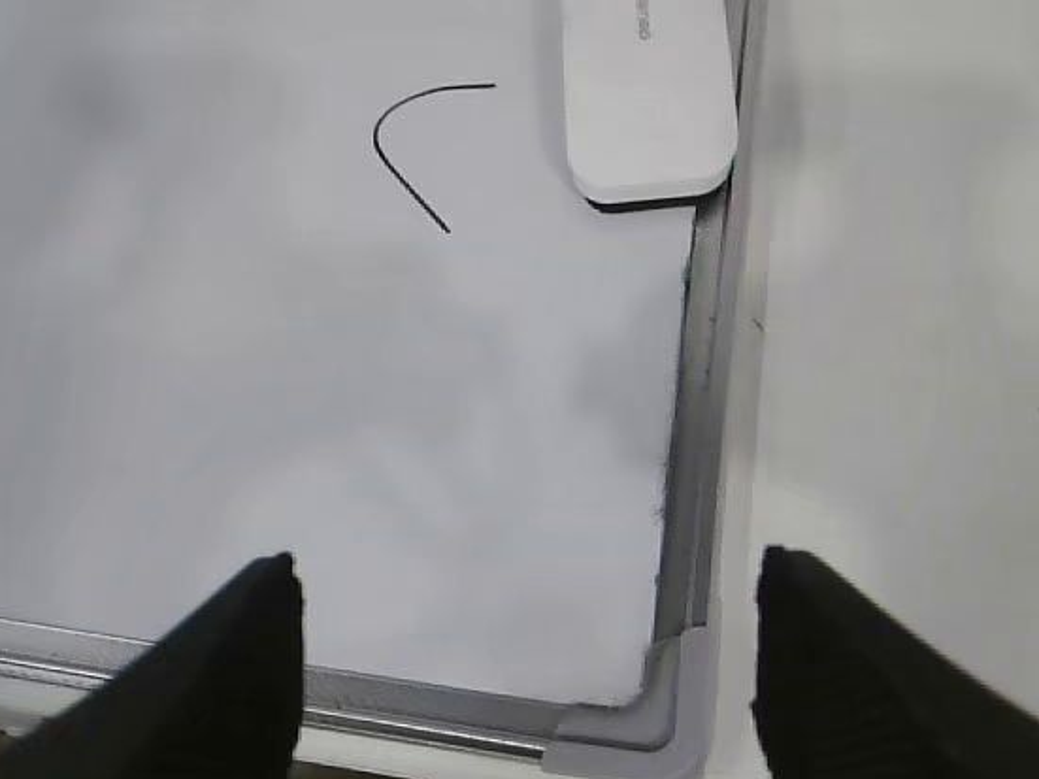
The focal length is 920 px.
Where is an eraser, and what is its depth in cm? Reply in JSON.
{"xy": [651, 93], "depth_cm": 34.0}
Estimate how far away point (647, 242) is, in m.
0.349
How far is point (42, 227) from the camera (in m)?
0.382
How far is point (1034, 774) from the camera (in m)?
0.071
